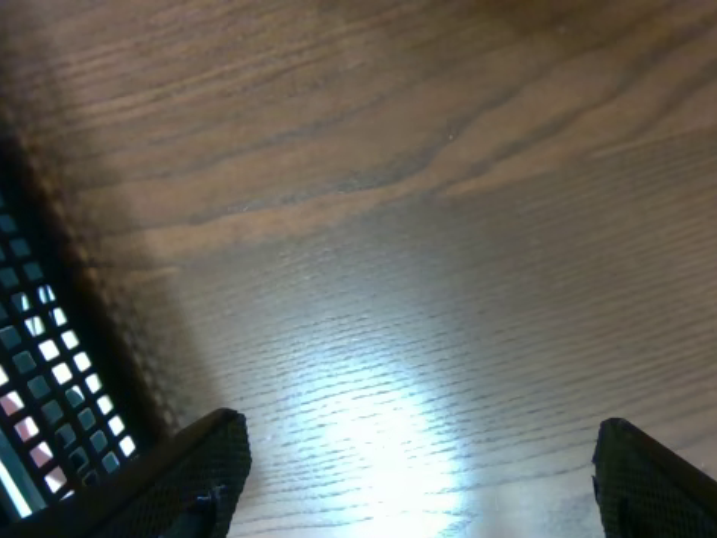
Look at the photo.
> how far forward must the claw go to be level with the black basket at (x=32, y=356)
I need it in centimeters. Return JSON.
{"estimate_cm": 10.8}
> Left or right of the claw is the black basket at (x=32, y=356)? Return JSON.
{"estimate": "left"}
